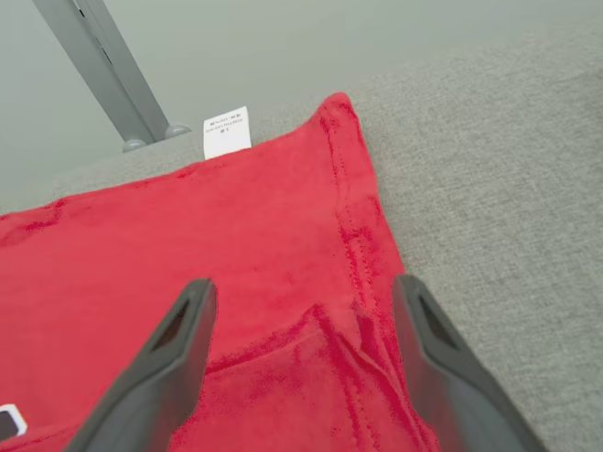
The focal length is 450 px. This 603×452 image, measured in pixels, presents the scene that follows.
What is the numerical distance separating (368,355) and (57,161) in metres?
0.66

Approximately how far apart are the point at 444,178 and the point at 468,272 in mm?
52

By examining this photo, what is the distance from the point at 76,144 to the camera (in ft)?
2.09

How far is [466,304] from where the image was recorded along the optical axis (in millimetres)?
146

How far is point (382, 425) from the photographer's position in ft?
0.38

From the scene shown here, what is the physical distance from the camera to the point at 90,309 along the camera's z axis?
7.41 inches

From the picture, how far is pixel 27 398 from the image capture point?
16.0 centimetres

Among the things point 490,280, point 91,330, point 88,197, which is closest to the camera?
point 490,280

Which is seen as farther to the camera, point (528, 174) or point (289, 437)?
point (528, 174)

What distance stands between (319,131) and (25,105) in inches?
21.13

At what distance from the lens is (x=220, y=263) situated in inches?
7.37

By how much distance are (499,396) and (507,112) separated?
0.18m

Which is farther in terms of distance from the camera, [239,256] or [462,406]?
[239,256]

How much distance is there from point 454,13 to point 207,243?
0.50 meters

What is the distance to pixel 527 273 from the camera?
14.9cm

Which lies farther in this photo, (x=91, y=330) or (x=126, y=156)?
(x=126, y=156)

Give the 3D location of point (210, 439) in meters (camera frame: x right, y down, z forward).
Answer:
(-0.027, 0.064, 0.131)

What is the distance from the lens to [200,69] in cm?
58.2

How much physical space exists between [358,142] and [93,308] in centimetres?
13.8

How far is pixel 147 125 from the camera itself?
62.8 cm

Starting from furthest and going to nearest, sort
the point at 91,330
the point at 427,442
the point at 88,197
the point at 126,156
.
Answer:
the point at 126,156
the point at 88,197
the point at 91,330
the point at 427,442

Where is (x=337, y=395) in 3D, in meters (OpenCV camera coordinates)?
(0.010, 0.048, 0.127)

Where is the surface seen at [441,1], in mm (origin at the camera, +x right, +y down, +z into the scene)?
(164, -263, 549)
